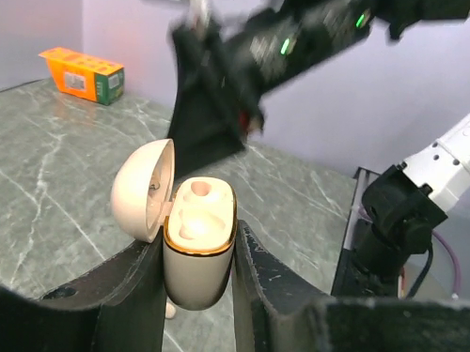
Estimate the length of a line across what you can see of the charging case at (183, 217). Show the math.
Actual size ≈ 5.1 cm
Endpoints: (136, 151), (227, 280)
Apparent size = √((227 - 136)² + (280 - 151)²) = 158 px
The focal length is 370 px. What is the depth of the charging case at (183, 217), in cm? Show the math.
Depth = focal length × actual size / apparent size = 370 × 5.1 / 158 = 11.9 cm
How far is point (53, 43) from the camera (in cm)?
82.5
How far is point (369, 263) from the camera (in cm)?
49.3
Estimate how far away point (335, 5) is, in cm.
25.6
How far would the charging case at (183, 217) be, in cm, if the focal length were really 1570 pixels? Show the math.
Depth = focal length × actual size / apparent size = 1570 × 5.1 / 158 = 50.7 cm
